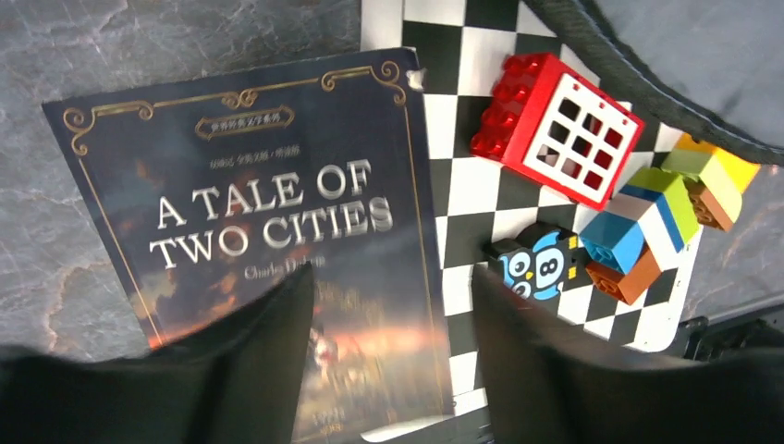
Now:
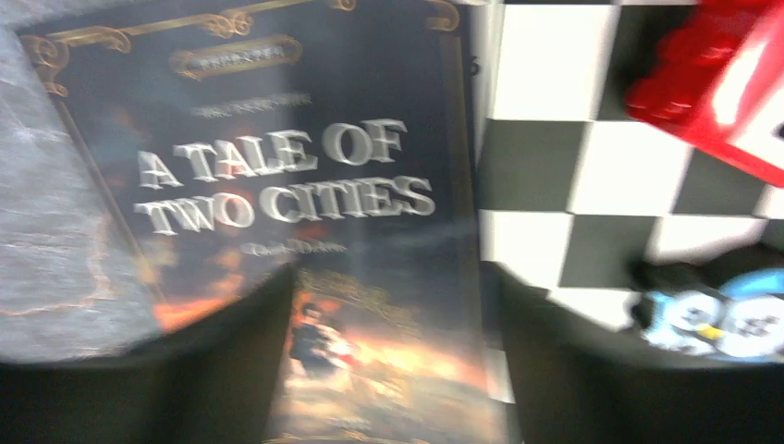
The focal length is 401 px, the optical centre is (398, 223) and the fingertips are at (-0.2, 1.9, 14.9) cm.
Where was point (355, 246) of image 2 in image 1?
[333, 259]
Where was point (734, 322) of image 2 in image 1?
[537, 266]
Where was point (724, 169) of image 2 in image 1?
[517, 181]
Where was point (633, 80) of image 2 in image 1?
[473, 134]
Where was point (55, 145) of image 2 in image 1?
[59, 198]
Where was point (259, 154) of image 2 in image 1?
[255, 194]
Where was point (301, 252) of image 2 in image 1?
[287, 270]
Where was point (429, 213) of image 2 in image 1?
[388, 229]
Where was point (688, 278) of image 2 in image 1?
[515, 245]
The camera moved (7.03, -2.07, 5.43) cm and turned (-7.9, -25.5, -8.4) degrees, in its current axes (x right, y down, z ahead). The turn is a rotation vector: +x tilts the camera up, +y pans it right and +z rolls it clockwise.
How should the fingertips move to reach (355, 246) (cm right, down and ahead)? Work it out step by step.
Same point in image 1: (333, 259)
Lens distortion: small
Without the rotation = (333, 259) rotated by (7.9, 25.5, 8.4) degrees = (514, 206)
Disparity in x = 514 − 355 = 159 px
Pixels from centre = 514 − 398 = 116 px
Depth = (focal length × move right − pixels from centre × move ahead) ÷ disparity = (401 × 7.03 − 116 × 5.43) ÷ 159 = (2819.03 − 629.88) ÷ 159 = 2189.15 ÷ 159 = 13.8 cm
Right of the camera = (x − centre x) × depth ÷ focal length = (355 − 398) × 13.8 ÷ 401 = -1.5 cm
Down from the camera = (y − centre y) × depth ÷ focal length = (246 − 223) × 13.8 ÷ 401 = 0.8 cm
Offset = (right, down, depth) − fingertips = (-1.5, 0.8, 13.8) − (-0.2, 1.9, 14.9) = (-1.3, -1.1, -1.1) cm
Between the fingers? maybe
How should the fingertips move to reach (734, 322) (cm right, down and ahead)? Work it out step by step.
Same point in image 1: (537, 266)
Lens distortion: small
Without the rotation = (537, 266) rotated by (7.9, 25.5, 8.4) degrees = (783, 256)
Disparity in y = 256 − 322 = -66 px
Pixels from centre = 256 − 223 = 33 px
Depth = (focal length × move down − pixels from centre × move ahead) ÷ disparity = (401 × (-2.07) − 33 × 5.43) ÷ (-66) = (-830.07 − 179.19) ÷ (-66) = -1009.26 ÷ (-66) = 15.3 cm
Right of the camera ≈ 13.0 cm
Down from the camera ≈ 3.8 cm
Offset = (right, down, depth) − fingertips = (13.0, 3.8, 15.3) − (-0.2, 1.9, 14.9) = (13.2, 1.9, 0.4) cm
Between the fingers? no
